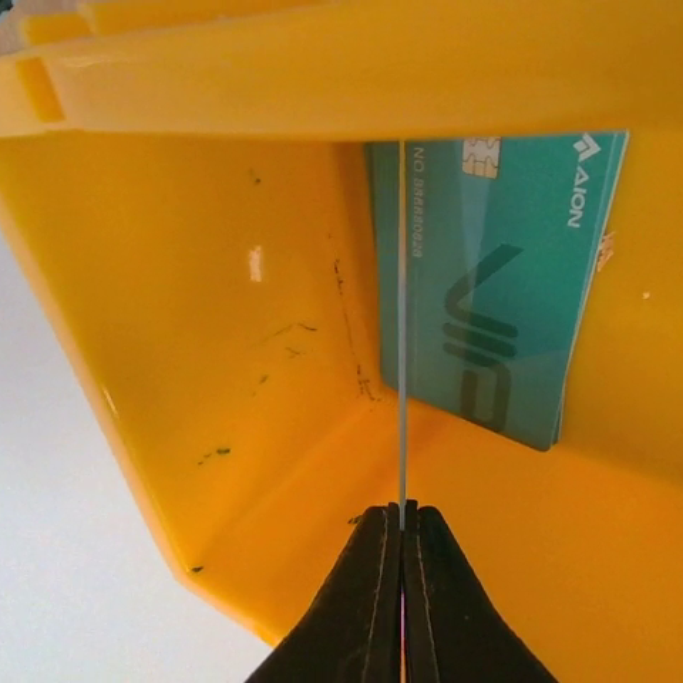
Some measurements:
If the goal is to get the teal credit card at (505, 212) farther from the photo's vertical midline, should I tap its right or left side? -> Left
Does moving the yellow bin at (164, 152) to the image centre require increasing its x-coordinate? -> Yes
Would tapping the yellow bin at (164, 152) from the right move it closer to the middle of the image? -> No
